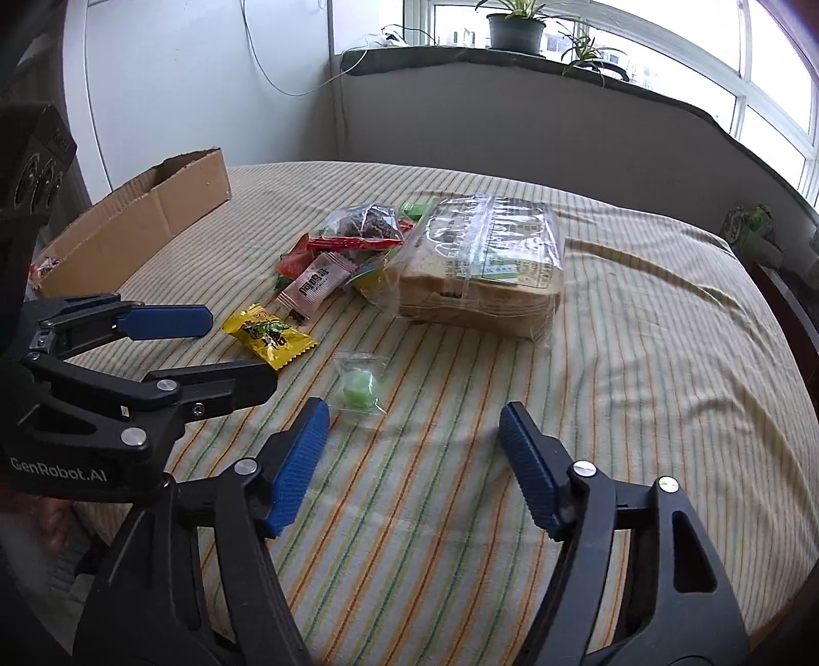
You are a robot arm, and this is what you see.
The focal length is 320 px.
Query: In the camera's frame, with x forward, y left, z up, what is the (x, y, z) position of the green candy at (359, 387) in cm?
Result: [13.0, 2.1, -2.7]
